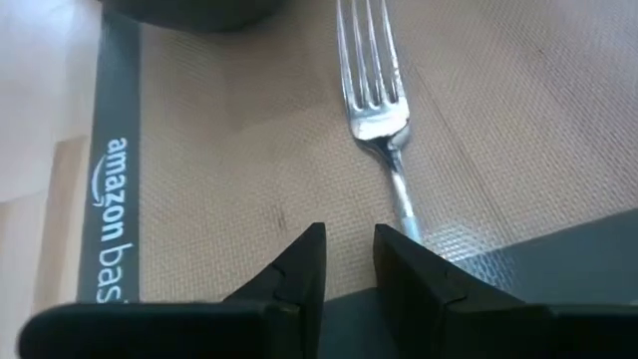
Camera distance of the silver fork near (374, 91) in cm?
14.3 cm
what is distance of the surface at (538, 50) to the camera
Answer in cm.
14.4 cm
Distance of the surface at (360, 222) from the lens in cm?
12.0 cm
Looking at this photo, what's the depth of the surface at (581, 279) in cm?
10.1 cm
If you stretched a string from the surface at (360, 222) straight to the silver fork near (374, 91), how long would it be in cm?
6.1 cm
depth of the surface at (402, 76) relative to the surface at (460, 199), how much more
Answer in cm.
3.0 cm
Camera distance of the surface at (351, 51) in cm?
15.7 cm
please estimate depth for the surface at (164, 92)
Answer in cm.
16.8 cm
